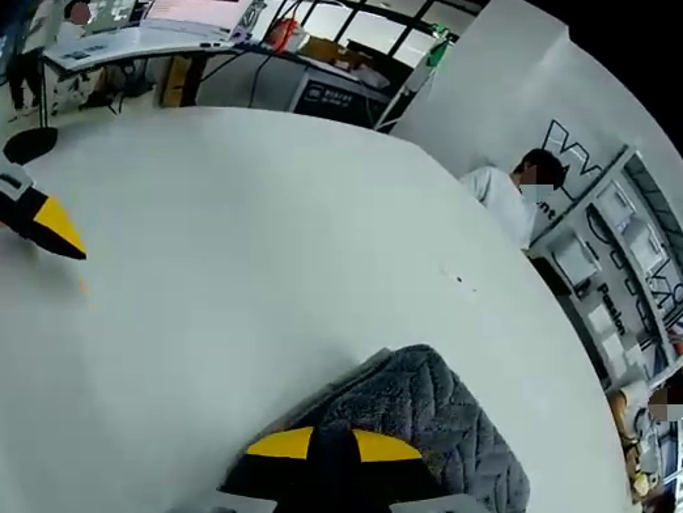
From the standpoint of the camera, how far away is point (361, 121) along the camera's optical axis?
2.239 meters

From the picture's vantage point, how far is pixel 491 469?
0.108 metres

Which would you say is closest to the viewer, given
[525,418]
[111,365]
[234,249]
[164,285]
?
[111,365]

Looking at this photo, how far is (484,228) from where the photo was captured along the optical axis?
0.673 meters

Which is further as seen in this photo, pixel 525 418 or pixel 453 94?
pixel 453 94

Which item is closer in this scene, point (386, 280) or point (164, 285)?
point (164, 285)

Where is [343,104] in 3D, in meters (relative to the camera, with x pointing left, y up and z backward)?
(-0.024, 1.240, -1.989)

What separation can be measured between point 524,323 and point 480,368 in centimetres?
23.4

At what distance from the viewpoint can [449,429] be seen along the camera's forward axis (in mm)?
113

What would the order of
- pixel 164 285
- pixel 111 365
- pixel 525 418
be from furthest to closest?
pixel 525 418 > pixel 164 285 > pixel 111 365

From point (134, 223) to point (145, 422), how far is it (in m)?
0.166

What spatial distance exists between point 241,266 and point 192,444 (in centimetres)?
14.2

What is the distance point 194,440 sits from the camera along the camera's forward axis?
11.4cm

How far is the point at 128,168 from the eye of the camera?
0.750ft

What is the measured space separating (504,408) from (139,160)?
521 mm

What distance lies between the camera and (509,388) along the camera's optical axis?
282 mm

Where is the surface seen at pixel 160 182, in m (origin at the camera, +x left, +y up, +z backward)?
(0.186, 0.085, -0.237)

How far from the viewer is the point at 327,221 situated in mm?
318

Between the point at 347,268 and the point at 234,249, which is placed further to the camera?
the point at 347,268

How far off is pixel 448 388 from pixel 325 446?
0.073 metres

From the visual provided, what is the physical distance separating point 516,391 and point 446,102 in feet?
7.976

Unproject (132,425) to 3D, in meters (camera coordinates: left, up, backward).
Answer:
(0.119, -0.090, -0.100)

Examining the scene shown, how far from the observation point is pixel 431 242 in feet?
1.372
